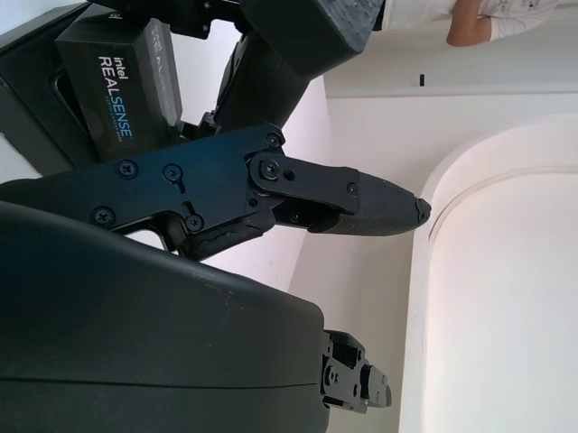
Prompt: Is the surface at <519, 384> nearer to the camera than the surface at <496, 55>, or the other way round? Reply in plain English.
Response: For the surface at <496, 55> versus the surface at <519, 384>, closer to the camera is the surface at <519, 384>.

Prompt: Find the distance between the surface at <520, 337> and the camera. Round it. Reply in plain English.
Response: The surface at <520, 337> lies at roughly 65 centimetres from the camera.

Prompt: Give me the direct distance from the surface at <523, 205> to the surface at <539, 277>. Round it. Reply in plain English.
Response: The surface at <523, 205> and the surface at <539, 277> sit about 20 centimetres from each other.

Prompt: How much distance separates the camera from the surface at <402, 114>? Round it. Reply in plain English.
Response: Seen from the camera, the surface at <402, 114> lies at a depth of 115 centimetres.

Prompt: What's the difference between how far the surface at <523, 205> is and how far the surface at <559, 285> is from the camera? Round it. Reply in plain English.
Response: The camera's distance to the surface at <523, 205> is greater than its distance to the surface at <559, 285> by 13 centimetres.

